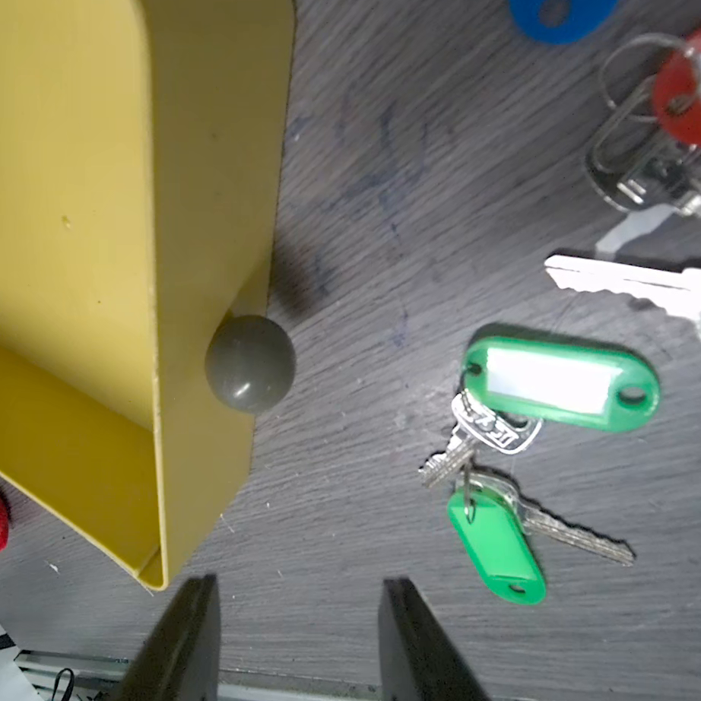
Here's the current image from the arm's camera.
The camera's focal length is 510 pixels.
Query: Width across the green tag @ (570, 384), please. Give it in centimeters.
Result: 2.2
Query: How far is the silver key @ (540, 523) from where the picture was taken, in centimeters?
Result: 16.6
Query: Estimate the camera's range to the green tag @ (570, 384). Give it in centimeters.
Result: 13.9
